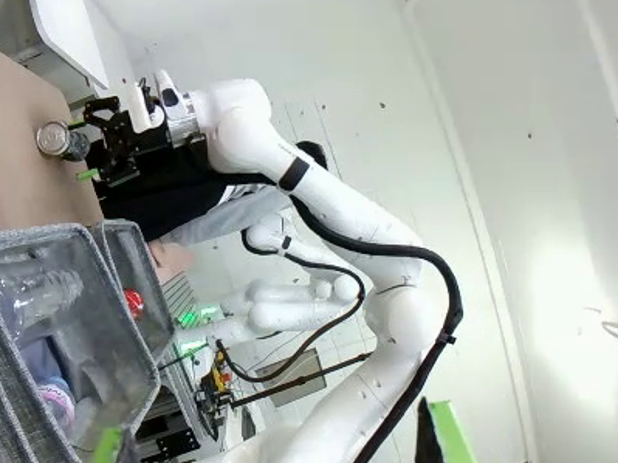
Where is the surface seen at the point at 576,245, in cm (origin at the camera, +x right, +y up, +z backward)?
(162.3, -5.5, -314.5)

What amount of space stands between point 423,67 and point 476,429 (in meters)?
2.860

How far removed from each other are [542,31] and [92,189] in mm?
2688

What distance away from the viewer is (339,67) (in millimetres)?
4005

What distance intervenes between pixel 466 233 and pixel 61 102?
3584 mm

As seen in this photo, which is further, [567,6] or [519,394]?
[519,394]

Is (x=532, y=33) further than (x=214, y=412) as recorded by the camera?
Yes

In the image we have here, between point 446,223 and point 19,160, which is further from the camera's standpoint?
point 446,223

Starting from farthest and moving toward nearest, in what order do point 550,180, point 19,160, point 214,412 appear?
point 550,180 → point 214,412 → point 19,160

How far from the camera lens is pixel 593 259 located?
302.4 cm

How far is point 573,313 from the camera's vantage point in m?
3.337

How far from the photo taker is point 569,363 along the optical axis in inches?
137.45

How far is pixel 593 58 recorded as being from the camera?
8.308ft

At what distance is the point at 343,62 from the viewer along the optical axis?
13.157 ft

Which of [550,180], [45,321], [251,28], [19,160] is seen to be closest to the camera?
[45,321]

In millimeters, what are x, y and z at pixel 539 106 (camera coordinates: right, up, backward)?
(1369, 757, -3098)

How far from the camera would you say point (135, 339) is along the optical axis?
0.648 m

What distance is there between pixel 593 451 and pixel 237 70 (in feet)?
12.063

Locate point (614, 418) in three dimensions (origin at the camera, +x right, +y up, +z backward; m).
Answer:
(1.988, -1.141, -3.106)

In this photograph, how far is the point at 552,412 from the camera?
3.849m

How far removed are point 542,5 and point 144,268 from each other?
2.705 metres

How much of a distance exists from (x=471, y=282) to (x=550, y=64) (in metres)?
1.858

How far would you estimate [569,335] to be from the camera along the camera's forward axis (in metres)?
3.429
